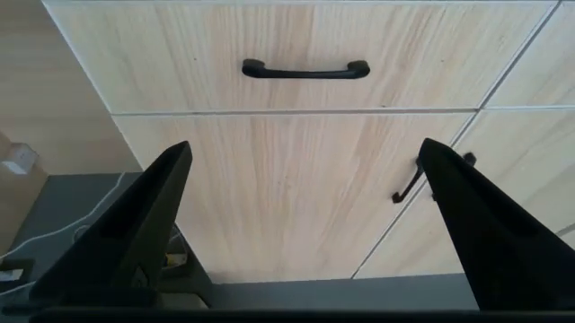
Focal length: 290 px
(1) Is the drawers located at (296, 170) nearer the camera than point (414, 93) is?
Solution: nope
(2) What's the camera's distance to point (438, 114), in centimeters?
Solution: Estimated at 44.0 cm.
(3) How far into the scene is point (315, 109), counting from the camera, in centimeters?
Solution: Roughly 38.8 cm from the viewpoint.
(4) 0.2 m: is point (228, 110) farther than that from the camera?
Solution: yep
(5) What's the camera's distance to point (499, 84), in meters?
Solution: Around 0.401 m.
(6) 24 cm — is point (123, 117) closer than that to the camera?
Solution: nope
